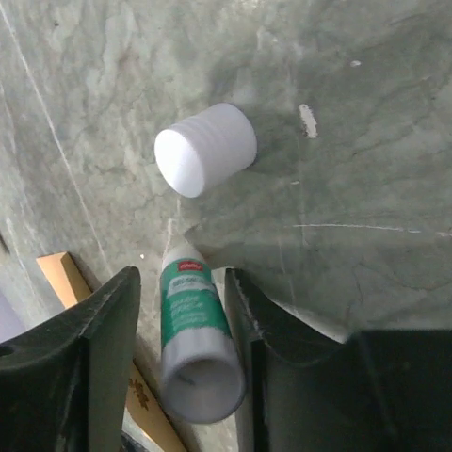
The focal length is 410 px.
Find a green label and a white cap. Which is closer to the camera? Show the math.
Green label: pixel (190, 300), depth: about 12.2 cm
White cap: pixel (204, 150), depth: about 10.2 cm
Comparison: 10.2 < 12.2
Closer to the camera: white cap
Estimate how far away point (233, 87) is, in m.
0.108
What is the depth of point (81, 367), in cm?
7.7
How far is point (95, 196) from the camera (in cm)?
21.3
